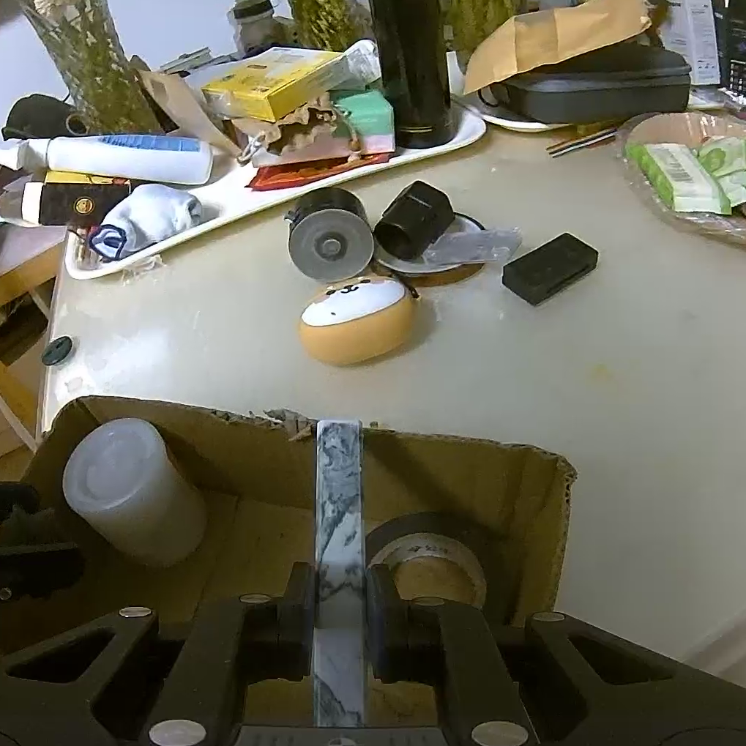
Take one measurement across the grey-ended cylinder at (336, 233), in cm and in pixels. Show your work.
True span ≈ 5.5 cm
Edges: (288, 240), (370, 229)
Apparent span = √((370 − 288)² + (240 − 229)²) = 83 px
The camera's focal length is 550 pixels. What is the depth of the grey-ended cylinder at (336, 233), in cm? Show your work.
Distance from the camera = focal length × true span / apparent span = 550 × 5.5 / 83 = 36.4 cm
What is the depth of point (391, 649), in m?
0.09
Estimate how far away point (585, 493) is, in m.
0.25
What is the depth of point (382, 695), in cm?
20.9
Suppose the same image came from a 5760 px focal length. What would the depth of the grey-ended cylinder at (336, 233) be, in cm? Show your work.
Distance from the camera = focal length × true span / apparent span = 5760 × 5.5 / 83 = 381.7 cm
